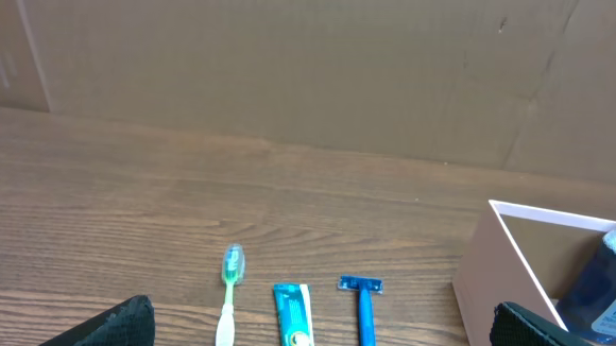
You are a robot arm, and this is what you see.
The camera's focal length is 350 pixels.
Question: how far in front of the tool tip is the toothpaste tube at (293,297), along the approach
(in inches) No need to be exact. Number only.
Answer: 6

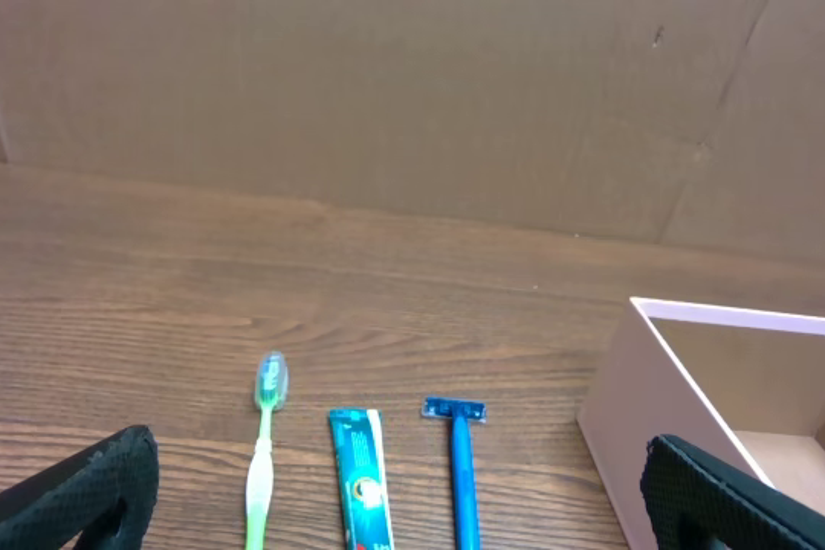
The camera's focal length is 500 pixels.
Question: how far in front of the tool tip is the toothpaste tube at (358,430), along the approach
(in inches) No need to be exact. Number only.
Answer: 6

